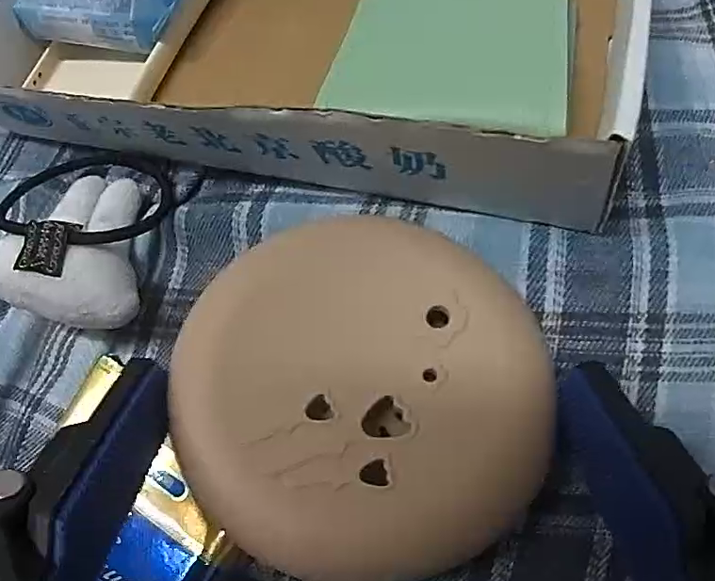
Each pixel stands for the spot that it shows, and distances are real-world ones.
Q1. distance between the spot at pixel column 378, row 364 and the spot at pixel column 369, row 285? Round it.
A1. 2cm

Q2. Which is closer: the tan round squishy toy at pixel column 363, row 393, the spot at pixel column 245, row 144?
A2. the tan round squishy toy at pixel column 363, row 393

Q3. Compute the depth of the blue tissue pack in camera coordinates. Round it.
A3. 18cm

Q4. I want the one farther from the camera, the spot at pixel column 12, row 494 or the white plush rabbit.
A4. the white plush rabbit

